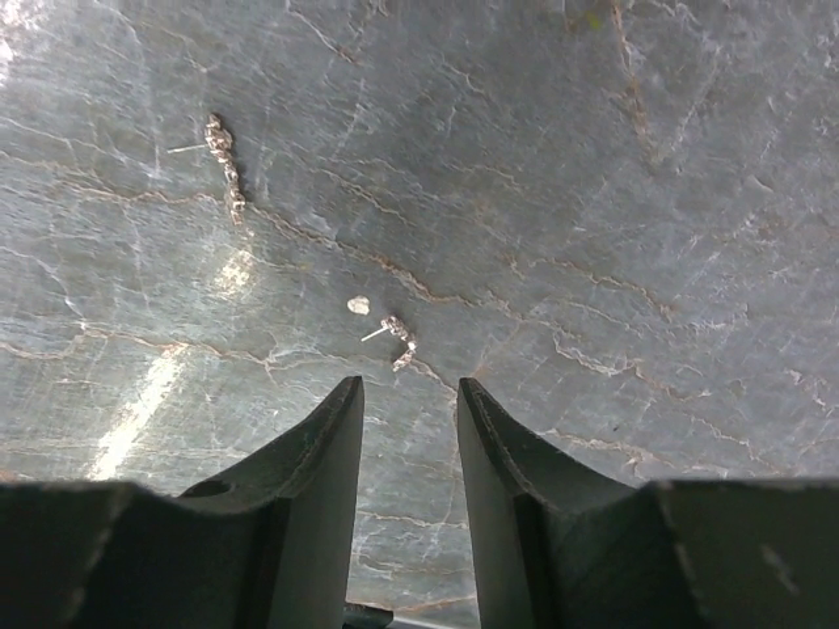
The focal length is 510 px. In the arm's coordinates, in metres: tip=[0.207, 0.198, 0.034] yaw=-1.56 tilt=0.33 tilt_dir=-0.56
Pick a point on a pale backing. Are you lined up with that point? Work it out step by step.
Pale backing: at (357, 305)
Where the gripper would land: (396, 337)
Gap right in the image ~ -0.012 m
Gap up in the image ~ 0.014 m
Image right, in the arm's axes = (cos(yaw), sin(yaw)) = (cos(-1.56), sin(-1.56)) = (0.011, -1.000)
Image up, in the arm's axes = (-sin(yaw), cos(yaw)) = (1.000, 0.011)
Move = gap right * image right + gap up * image up = -0.012 * (0.011, -1.000) + 0.014 * (1.000, 0.011) = (0.014, 0.012) m
Goal = tip + move = (0.207, 0.198) + (0.014, 0.012) = (0.221, 0.210) m
Length of the move = sqrt(0.014**2 + 0.012**2) = 0.018 m
Lined up (within 0.02 m)? 0.018 < 0.02, so yes
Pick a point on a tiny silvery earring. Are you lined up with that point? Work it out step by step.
Tiny silvery earring: at (399, 333)
Where the gripper would land: (396, 337)
Gap right in the image ~ 0.001 m
Gap up in the image ~ 0.002 m
Image right, in the arm's axes = (cos(yaw), sin(yaw)) = (cos(-1.56), sin(-1.56)) = (0.011, -1.000)
Image up, in the arm's axes = (-sin(yaw), cos(yaw)) = (1.000, 0.011)
Move = gap right * image right + gap up * image up = 0.001 * (0.011, -1.000) + 0.002 * (1.000, 0.011) = (0.002, -0.001) m
Goal = tip + move = (0.207, 0.198) + (0.002, -0.001) = (0.209, 0.197) m
Length of the move = sqrt(0.002**2 + (-0.001)**2) = 0.002 m
Lined up (within 0.02 m)? 0.002 < 0.02, so yes
